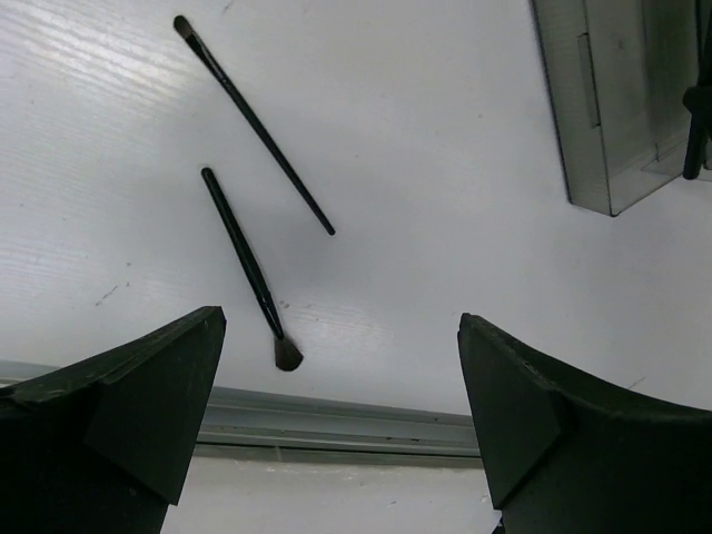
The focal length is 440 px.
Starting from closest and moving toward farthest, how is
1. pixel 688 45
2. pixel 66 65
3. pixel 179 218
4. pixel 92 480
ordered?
pixel 92 480
pixel 66 65
pixel 179 218
pixel 688 45

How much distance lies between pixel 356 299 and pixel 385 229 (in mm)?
65

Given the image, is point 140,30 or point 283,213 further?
point 283,213

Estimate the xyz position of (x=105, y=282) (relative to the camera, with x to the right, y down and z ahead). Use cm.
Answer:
(-17.6, 0.8, 30.4)

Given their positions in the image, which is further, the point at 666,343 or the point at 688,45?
the point at 666,343

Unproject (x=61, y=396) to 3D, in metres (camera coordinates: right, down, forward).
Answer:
(-0.049, 0.021, 0.071)

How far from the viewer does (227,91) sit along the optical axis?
28.8 cm

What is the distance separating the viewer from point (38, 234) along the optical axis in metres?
0.280

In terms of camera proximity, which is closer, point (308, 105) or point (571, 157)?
point (308, 105)

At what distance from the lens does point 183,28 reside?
268 millimetres

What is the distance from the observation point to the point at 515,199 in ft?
1.304

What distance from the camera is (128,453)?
90mm

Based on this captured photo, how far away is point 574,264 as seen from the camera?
0.449 meters

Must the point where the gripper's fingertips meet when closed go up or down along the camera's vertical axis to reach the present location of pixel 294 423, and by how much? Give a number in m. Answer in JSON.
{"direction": "down", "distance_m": 0.127}

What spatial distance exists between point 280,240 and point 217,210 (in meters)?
0.052

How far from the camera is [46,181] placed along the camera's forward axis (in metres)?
0.272

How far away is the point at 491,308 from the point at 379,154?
19.5cm

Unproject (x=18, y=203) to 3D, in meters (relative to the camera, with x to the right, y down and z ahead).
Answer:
(-0.212, -0.043, 0.271)

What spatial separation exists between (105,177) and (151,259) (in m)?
0.062

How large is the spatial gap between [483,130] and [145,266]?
0.936 ft

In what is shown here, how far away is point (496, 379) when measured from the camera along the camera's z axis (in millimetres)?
109

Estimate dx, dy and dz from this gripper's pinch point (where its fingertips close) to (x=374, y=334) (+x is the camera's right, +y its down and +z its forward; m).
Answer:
(0.023, 0.040, 0.245)

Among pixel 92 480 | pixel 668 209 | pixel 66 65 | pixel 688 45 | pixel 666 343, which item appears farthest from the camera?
pixel 666 343

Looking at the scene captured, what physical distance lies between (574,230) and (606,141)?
0.349 ft

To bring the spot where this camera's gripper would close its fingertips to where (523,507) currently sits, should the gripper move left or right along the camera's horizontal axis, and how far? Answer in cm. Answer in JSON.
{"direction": "right", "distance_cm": 4.2}

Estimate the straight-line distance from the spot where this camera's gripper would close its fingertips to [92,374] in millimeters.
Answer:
79

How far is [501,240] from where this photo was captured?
0.407 meters
